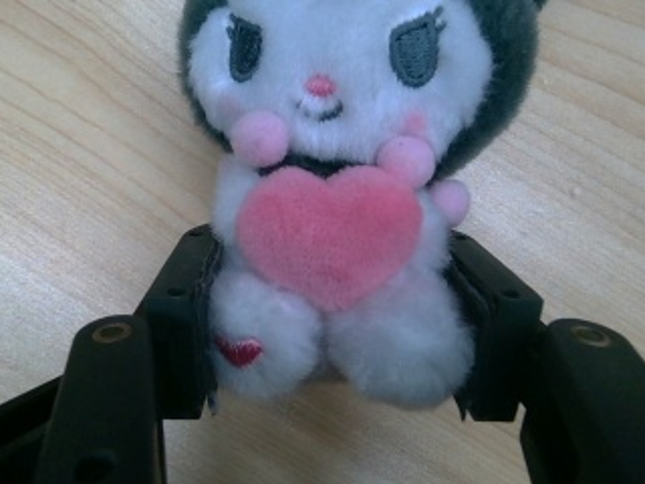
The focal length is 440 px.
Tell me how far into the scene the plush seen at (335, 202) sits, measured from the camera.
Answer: Approximately 6.6 centimetres.
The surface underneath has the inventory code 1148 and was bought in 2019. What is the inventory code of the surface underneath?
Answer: The surface's inventory code is 1148.
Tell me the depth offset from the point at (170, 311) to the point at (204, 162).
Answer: Approximately 5.1 centimetres.
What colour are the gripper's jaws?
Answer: The gripper's jaws are black.
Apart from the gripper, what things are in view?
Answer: There is a plush toy with a heart on its front, and a wood-grain surface beneath it.
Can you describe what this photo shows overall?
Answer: A soft toy character with an embroidered face sits between the two jaws of a gripper. It holds a plush heart against its chest. Below it is a light surface with a wood grain.
